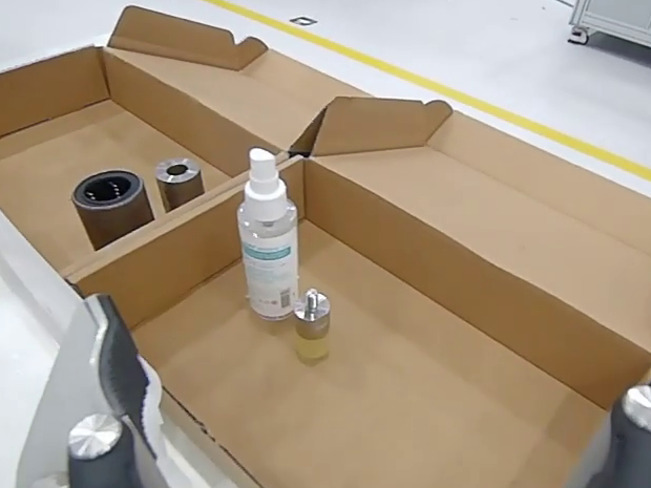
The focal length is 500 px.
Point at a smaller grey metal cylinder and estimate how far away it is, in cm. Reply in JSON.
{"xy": [179, 183], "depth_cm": 43.1}
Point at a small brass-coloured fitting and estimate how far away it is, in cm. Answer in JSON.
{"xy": [313, 331], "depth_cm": 35.6}
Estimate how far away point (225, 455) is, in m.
0.27
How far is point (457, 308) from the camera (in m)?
0.41
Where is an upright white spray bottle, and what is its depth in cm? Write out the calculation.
Position in the image: (268, 242)
Edges: (240, 235), (297, 233)
Apparent size = sqrt((297 - 240)**2 + (235 - 233)**2) = 57 px
Real size ~ 3.9 cm
Depth = focal length * real size / apparent size = 500 * 3.9 / 57 = 34.2 cm
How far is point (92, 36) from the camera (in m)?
2.23
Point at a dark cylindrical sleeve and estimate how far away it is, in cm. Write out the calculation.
Position in the image: (112, 209)
Edges: (80, 219), (145, 190)
Apparent size = sqrt((145 - 80)**2 + (219 - 190)**2) = 71 px
Real size ~ 5.0 cm
Depth = focal length * real size / apparent size = 500 * 5.0 / 71 = 35.2 cm
